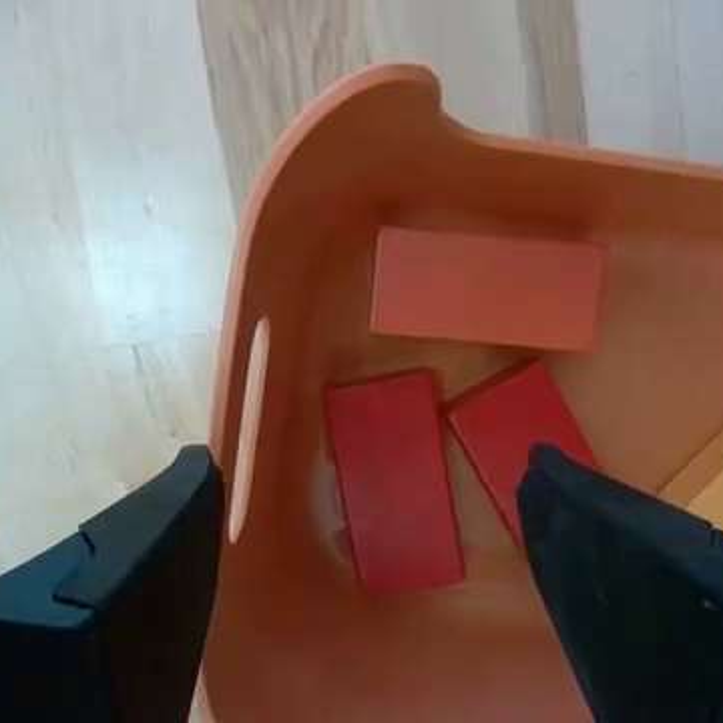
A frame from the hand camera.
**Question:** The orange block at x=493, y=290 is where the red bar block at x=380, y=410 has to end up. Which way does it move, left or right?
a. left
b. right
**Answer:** b

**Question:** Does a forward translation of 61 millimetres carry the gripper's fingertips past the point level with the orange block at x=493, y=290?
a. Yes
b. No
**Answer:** b

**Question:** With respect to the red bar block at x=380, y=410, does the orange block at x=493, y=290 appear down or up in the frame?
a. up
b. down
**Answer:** a

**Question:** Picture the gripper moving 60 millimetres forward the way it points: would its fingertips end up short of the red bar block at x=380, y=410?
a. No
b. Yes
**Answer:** b

